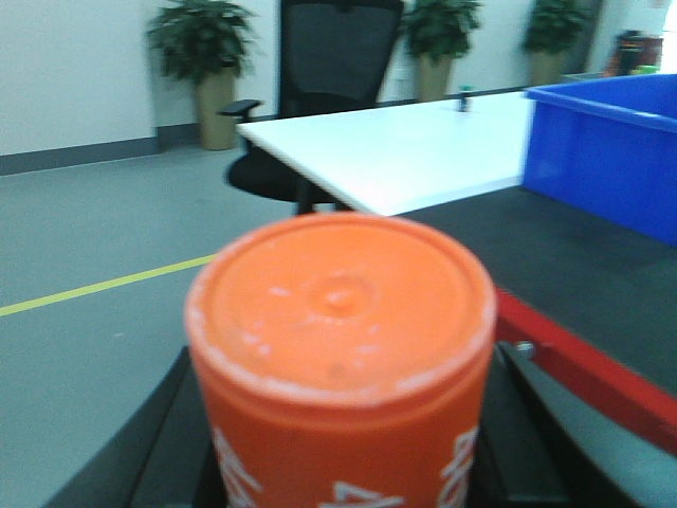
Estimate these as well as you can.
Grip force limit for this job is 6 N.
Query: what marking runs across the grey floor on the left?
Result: a yellow line
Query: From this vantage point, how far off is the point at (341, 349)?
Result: Around 70 mm
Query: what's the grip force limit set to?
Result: 6 N
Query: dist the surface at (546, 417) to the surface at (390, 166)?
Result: Around 1020 mm
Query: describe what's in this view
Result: A round orange-topped object fills the foreground, with a white table, a black office chair, potted plants and a blue bin behind it.
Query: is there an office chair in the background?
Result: Yes, there's a black one behind the white table.
